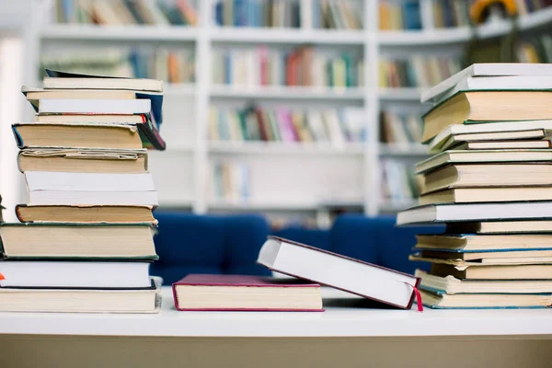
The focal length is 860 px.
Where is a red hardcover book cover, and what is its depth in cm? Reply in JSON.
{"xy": [240, 283], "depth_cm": 112.6}
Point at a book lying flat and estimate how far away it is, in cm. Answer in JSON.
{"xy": [339, 271], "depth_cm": 114.3}
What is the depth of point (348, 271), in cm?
114.4
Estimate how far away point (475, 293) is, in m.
1.165
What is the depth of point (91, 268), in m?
1.116
